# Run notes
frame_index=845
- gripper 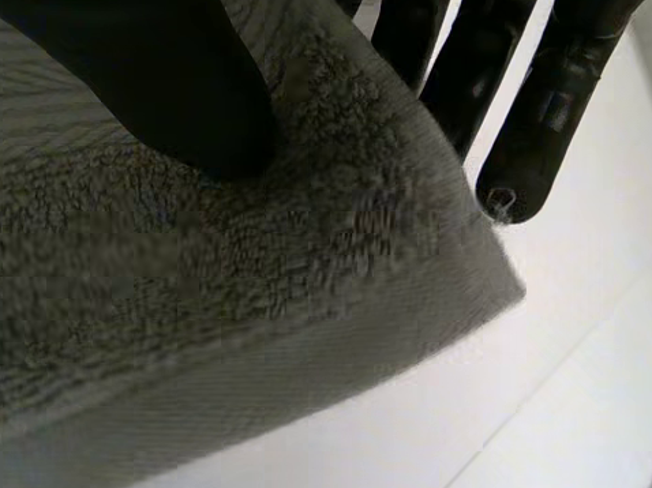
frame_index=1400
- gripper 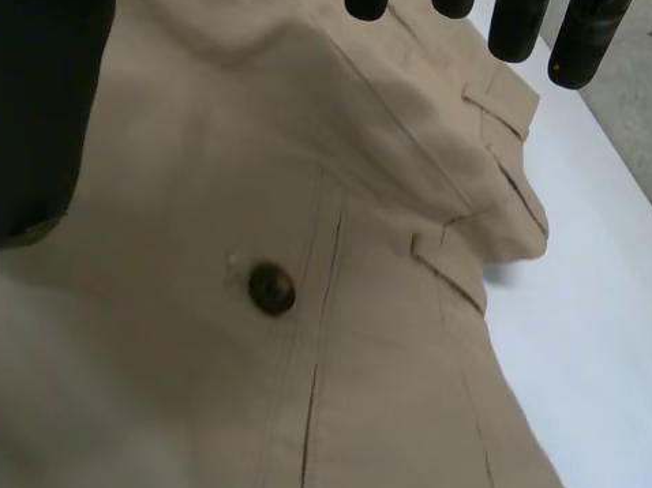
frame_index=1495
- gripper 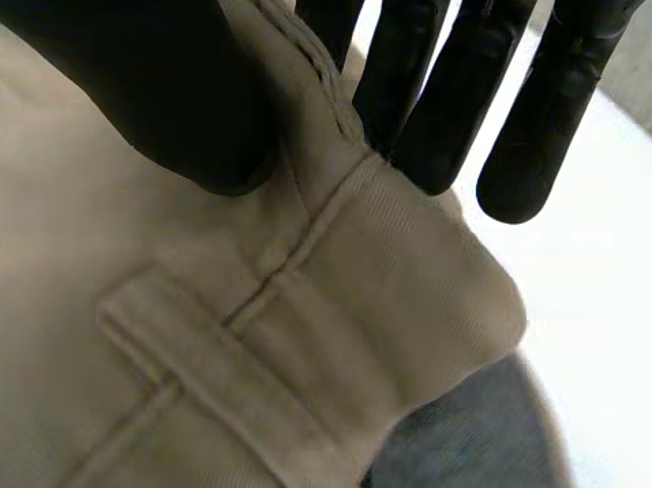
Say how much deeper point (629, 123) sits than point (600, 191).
15.5 cm
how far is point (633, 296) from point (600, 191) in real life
9.9 cm
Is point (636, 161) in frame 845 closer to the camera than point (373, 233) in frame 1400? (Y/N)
N
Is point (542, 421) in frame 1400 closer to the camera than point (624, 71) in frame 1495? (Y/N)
Y
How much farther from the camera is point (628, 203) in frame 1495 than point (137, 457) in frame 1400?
20.4 cm
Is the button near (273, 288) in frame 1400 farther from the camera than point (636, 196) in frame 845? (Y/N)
N
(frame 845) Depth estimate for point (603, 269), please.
39.7 cm
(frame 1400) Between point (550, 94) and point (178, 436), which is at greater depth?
point (550, 94)
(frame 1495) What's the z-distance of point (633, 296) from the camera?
27.3 cm
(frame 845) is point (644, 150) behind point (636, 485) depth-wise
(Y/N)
Y
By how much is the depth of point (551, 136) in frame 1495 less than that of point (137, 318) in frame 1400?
5.9 cm
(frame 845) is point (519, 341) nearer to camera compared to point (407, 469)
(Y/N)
N
